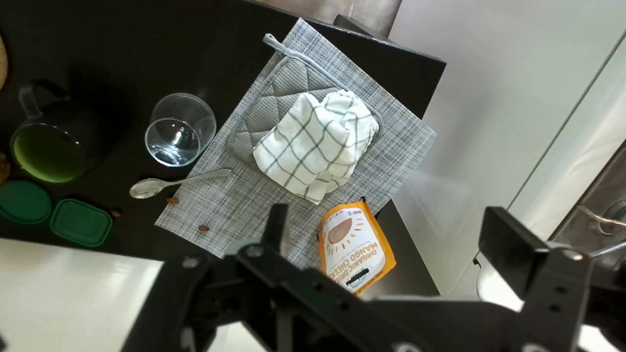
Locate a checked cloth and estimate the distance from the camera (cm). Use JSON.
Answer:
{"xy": [316, 143], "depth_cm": 52.8}

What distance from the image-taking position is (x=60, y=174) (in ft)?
1.56

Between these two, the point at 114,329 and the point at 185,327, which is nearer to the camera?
the point at 185,327

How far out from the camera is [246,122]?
0.57 meters

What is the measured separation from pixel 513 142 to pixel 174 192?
0.57 meters

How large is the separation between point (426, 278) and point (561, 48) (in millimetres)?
471

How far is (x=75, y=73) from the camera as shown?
0.52 meters

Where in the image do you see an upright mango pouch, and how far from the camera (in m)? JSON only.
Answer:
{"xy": [358, 249], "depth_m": 0.580}

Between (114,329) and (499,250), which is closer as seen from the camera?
(499,250)

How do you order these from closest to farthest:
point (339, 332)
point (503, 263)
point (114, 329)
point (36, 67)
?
1. point (339, 332)
2. point (503, 263)
3. point (36, 67)
4. point (114, 329)

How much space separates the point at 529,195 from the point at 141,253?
68.1cm

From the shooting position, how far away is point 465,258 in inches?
24.59

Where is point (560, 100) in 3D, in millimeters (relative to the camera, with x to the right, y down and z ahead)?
(337, -105, 494)

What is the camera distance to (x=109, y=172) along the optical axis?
1.974 feet

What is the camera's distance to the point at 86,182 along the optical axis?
23.90 inches

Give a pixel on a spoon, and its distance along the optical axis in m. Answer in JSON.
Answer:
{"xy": [151, 187], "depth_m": 0.611}

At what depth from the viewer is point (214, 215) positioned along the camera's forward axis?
26.12 inches

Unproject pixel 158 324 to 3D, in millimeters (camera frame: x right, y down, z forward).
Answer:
(-37, 34, 84)

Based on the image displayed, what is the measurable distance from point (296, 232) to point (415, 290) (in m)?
0.27

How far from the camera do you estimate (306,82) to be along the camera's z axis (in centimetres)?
54.6
